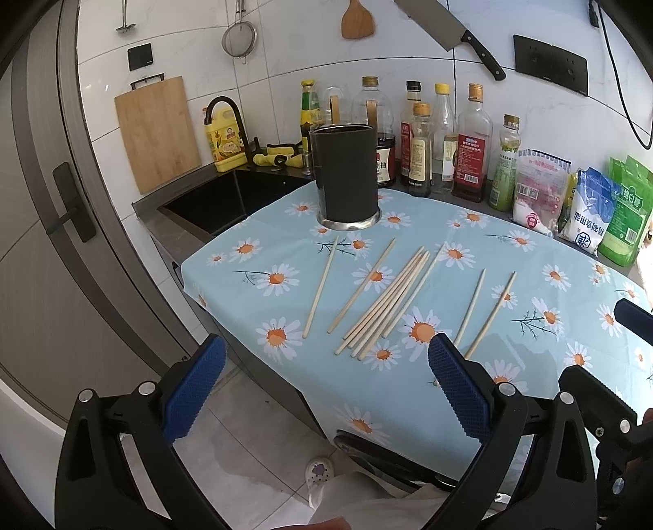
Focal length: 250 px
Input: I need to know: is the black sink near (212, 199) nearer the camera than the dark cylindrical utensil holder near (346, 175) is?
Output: no
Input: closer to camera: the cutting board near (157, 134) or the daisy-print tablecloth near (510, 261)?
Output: The daisy-print tablecloth, I think.
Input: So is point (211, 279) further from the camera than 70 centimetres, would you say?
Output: no
